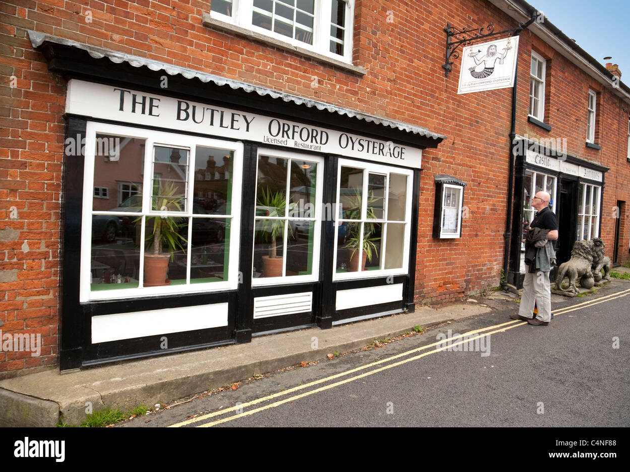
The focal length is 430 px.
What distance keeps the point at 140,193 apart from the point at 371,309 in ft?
13.4

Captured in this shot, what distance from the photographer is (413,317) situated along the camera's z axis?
737 centimetres

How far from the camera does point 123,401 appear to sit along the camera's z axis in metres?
3.80

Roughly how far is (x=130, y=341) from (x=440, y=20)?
307 inches

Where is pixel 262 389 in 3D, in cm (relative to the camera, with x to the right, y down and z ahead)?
(-54, 160, 442)

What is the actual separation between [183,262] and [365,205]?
3.20 m

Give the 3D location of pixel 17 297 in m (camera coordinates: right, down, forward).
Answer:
(-2.77, 0.57, 3.96)

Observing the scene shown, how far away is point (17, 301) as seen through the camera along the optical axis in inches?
156

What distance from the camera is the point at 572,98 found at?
12.8 meters

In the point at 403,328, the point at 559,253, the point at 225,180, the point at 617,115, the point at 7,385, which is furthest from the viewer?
the point at 617,115

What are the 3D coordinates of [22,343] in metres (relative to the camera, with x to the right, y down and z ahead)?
(-2.74, 1.01, 3.99)

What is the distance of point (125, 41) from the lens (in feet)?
14.8

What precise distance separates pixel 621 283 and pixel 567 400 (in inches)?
434

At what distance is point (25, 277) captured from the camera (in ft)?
13.2

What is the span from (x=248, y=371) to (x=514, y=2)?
9.68m

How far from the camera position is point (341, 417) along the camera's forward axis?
3.84m

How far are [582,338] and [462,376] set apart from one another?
3056 millimetres

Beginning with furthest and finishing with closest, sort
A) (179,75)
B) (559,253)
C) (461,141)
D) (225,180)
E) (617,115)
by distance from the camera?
(617,115), (559,253), (461,141), (225,180), (179,75)

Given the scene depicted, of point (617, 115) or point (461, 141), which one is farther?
point (617, 115)

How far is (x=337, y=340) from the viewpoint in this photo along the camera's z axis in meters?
5.81

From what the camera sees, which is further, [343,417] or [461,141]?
[461,141]

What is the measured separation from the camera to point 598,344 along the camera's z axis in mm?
6322

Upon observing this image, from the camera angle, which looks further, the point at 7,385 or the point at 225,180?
the point at 225,180
